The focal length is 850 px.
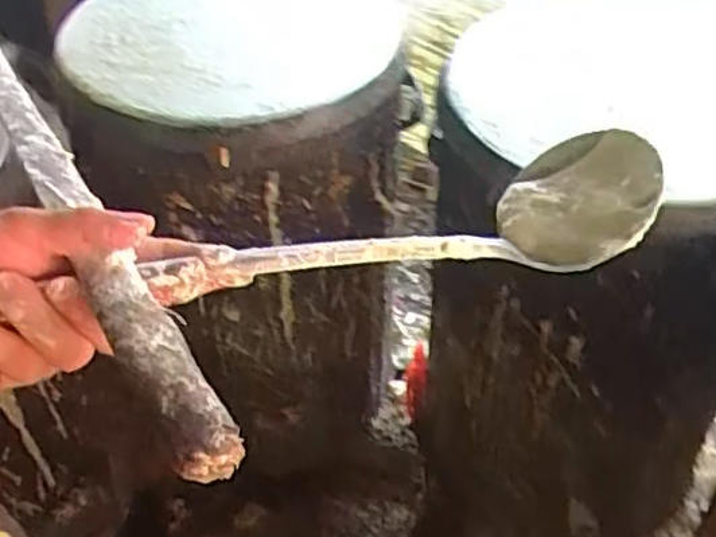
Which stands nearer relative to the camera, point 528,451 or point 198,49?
point 198,49

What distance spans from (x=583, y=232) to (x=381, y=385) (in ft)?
2.83

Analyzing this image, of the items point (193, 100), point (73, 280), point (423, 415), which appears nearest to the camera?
point (73, 280)

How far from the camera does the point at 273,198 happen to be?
877mm

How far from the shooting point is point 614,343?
34.30 inches

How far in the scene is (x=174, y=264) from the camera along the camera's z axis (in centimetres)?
38.9

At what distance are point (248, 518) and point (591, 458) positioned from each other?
0.57 metres

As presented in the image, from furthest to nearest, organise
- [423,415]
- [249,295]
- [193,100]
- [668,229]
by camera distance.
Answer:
[423,415], [249,295], [193,100], [668,229]

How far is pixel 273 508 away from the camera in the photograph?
130.4 centimetres

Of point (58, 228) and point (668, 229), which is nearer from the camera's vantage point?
point (58, 228)

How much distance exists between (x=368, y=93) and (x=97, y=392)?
1.656ft

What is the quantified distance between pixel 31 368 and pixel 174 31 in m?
0.65

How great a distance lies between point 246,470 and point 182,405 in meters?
1.05

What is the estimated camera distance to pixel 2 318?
1.170ft

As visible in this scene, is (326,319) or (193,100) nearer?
(193,100)

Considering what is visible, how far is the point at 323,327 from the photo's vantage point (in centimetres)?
102.5

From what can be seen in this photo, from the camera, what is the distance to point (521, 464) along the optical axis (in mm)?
1045

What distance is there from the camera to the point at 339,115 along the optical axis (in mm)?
844

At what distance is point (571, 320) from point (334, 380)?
1.331 ft

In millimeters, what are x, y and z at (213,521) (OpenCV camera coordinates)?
(-223, 389, 1299)

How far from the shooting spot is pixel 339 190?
2.986ft

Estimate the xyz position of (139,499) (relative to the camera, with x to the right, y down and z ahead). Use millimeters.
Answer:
(-314, 332, 1209)

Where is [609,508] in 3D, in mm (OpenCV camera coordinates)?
(304, 291, 1038)
